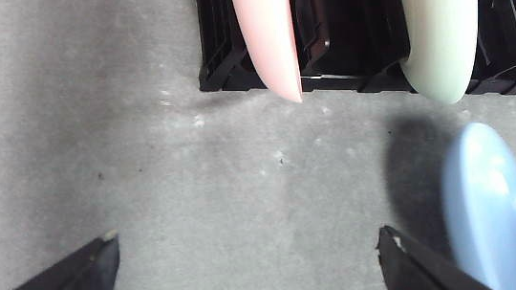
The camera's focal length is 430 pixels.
### Does forward motion of 400 mm put the gripper's fingertips on the far side of the point level with the black rack near (350, 22)?
A. No B. Yes
B

### Does steering the gripper right carry it away from the black rack near (350, 22)?
A. Yes B. No
B

### Looking at the picture, are the fingertips to the right or to the left of the blue plate near (494, 222)?
A. right B. left
B

### To drag the blue plate near (494, 222) across to the black rack near (350, 22), does it go up or down in the image?
A. up B. down
A

### Is 100 mm forward too short, in the sense that the gripper's fingertips would stop short of the blue plate near (494, 222)?
A. No B. Yes
B

